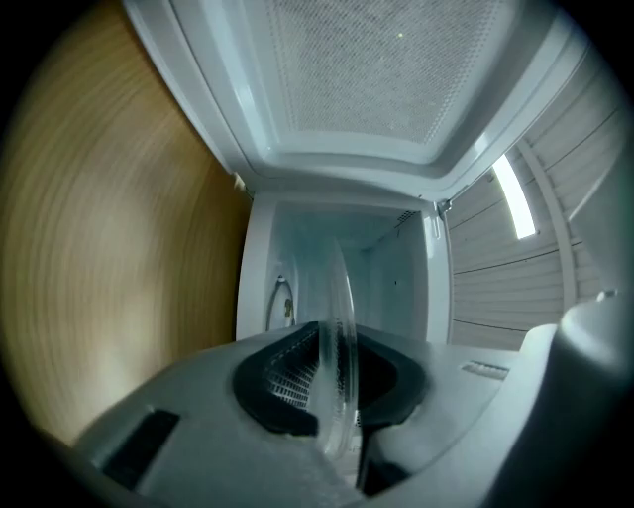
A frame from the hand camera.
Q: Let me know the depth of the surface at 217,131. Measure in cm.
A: 7.9
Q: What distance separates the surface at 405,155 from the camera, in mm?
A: 103
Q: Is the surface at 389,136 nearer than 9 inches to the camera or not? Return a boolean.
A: true
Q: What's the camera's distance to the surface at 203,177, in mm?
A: 107
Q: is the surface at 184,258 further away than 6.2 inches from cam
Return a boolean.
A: false
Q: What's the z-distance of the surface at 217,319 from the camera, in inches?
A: 5.3
